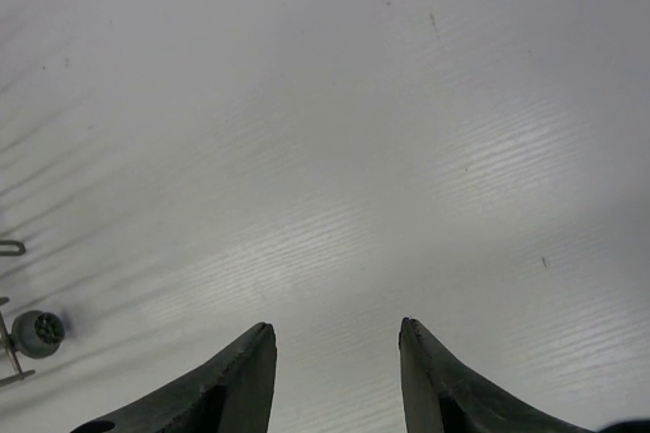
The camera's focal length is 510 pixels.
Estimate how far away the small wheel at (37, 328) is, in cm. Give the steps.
Actual size ≈ 3.3 cm
Opposite edges: (33, 357), (41, 312)
Size in the image = √((41 - 33)² + (357 - 312)²) = 46 px
Distance = focal length × actual size / size in the image = 510 × 3.3 / 46 = 36.6 cm
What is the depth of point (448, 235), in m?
0.327
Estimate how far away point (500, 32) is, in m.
0.309
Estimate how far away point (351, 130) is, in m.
0.333
